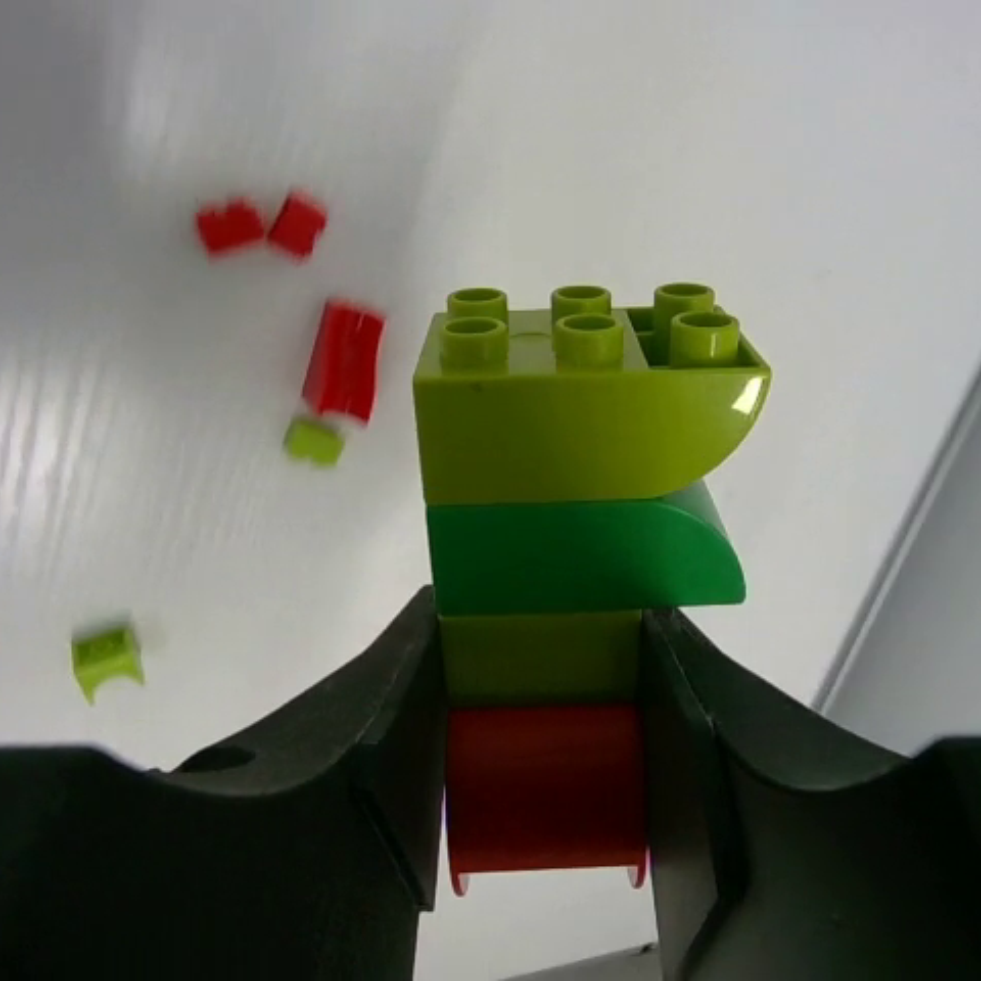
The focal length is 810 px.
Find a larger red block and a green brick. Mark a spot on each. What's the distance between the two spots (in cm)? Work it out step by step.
Larger red block: at (544, 781), depth ≈ 12.3 cm
Green brick: at (571, 659), depth ≈ 12.5 cm
Difference across the image ≈ 1.9 cm
Depth difference = 12.5 − 12.3 = 0.2 cm
Distance = √(difference across the image² + depth difference²) = √(1.9² + 0.2²) = 1.9 cm
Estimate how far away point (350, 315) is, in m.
0.23
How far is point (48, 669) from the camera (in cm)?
23.4
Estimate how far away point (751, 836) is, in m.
0.06
